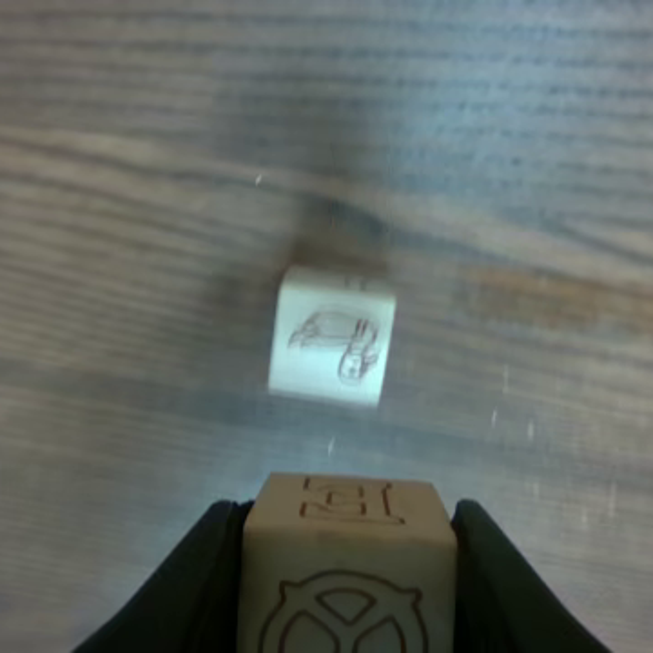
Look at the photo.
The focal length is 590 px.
**Question:** Okay, so there's the white cube at (x=334, y=307). Is the pale wooden cube at (x=350, y=543) farther from the camera than that, or closer?
**Answer:** Closer

**Question:** Please say whether the white cube at (x=334, y=307) is narrow enough for gripper fingers that open to 17 mm.
**Answer:** Nope

**Question:** Compared to the white cube at (x=334, y=307), is the pale wooden cube at (x=350, y=543) down or up on screen?
**Answer:** Down

